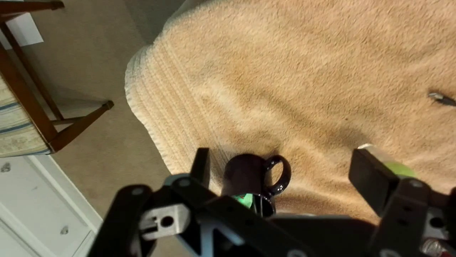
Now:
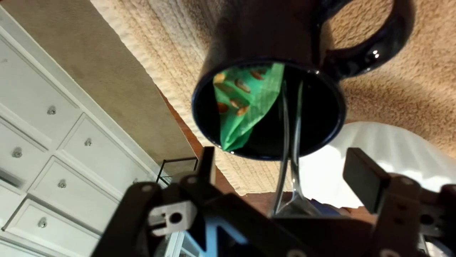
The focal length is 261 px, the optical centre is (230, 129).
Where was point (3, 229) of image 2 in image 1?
out of view
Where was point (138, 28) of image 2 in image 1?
hidden
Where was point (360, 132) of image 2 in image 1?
hidden
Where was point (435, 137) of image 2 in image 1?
hidden
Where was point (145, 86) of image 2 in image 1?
hidden
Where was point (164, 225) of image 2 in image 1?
on the gripper
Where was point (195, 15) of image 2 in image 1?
[211, 169]
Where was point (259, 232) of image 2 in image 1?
on the gripper
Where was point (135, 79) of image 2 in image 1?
hidden
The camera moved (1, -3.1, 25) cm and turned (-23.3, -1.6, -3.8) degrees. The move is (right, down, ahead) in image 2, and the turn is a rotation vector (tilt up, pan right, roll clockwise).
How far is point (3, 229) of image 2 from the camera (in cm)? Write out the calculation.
In image 1: out of view, so can't triangulate
Depth: about 102.9 cm
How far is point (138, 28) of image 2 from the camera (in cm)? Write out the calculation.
In image 1: hidden, so can't triangulate
Depth: about 22.4 cm
